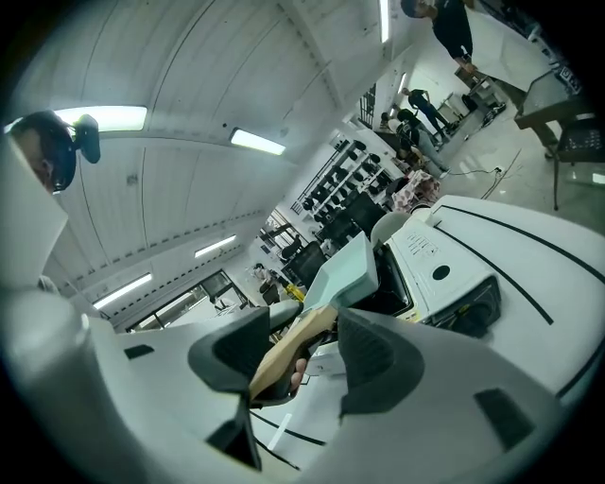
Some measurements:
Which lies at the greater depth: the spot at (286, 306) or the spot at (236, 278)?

spot at (236, 278)

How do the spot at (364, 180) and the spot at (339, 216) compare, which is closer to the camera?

spot at (339, 216)

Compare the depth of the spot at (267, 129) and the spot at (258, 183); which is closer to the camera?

spot at (267, 129)

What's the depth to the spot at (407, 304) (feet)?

0.4

